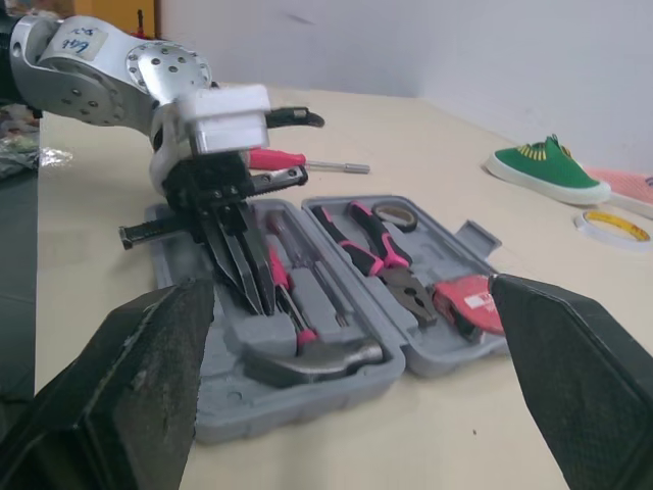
Looking at pixel column 506, row 258 and pixel column 338, row 398, what sits nearer the lens is pixel column 338, row 398.
Going straight from pixel column 506, row 258 to pixel column 402, row 409 covers 225 millimeters.
Out of pixel column 40, row 64 and pixel column 604, row 325, closest to the camera is pixel column 604, row 325.
